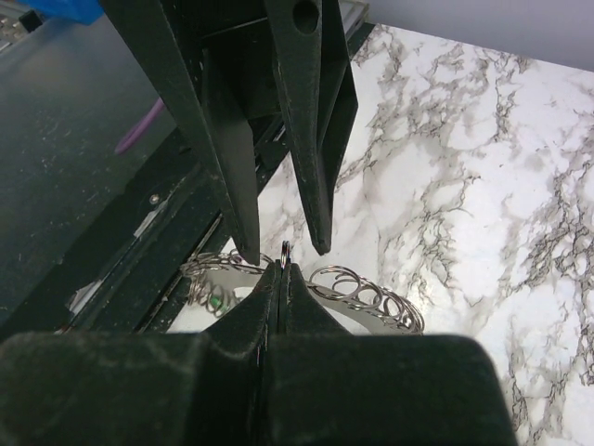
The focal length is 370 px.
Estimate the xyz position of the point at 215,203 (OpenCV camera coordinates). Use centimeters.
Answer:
(-9.7, -2.4, 42.3)

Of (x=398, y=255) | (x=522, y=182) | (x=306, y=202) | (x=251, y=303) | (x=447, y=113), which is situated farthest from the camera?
(x=447, y=113)

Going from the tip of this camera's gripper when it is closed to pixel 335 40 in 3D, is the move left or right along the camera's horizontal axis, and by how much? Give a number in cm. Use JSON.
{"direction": "right", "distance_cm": 2.0}

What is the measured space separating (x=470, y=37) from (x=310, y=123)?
570 millimetres

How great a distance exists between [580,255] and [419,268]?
0.535 ft

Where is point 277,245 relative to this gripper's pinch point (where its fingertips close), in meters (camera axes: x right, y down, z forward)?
(-0.017, 0.002, 0.239)

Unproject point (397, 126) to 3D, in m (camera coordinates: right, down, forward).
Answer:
(0.126, -0.125, 0.465)

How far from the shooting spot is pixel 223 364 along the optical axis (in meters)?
0.04

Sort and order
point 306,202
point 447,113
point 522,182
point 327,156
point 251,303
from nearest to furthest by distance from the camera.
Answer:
point 251,303
point 306,202
point 327,156
point 522,182
point 447,113

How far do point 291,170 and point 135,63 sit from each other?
0.33 meters

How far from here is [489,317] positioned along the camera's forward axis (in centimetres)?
33.6

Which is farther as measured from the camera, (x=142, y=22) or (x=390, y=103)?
(x=390, y=103)

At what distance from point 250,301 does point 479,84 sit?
0.52m

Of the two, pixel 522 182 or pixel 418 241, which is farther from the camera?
pixel 522 182

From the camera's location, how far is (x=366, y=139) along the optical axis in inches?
18.00

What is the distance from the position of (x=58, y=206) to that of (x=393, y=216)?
392 millimetres

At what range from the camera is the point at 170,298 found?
0.37 metres

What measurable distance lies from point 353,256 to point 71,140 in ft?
1.33

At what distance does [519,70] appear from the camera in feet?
1.66

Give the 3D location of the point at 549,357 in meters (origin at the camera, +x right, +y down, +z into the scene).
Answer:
(0.219, 0.116, 0.315)

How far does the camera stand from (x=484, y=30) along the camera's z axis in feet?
1.79

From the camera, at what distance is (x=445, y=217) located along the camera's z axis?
0.39 meters

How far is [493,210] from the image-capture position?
0.39 m

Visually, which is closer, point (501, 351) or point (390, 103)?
point (501, 351)

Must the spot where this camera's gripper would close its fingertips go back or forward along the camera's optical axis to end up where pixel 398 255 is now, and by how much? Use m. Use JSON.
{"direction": "forward", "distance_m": 0.225}

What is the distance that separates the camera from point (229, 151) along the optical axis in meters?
0.14

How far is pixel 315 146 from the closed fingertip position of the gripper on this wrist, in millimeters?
53
